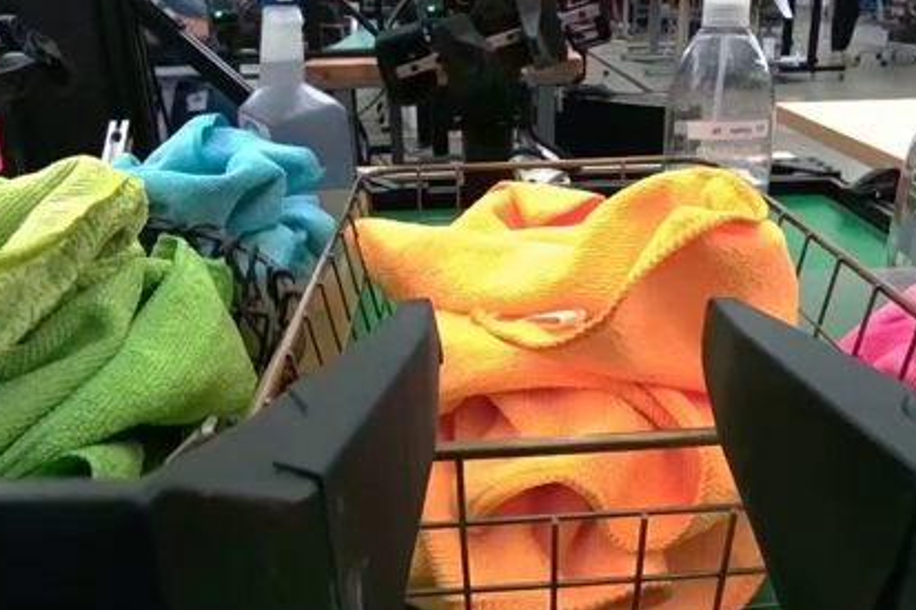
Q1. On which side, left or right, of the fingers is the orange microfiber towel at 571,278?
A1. Right

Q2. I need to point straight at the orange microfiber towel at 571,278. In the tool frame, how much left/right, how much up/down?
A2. Right: 1.9 cm / down: 7.5 cm

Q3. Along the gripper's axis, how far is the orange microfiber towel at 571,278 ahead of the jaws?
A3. Approximately 18.3 cm

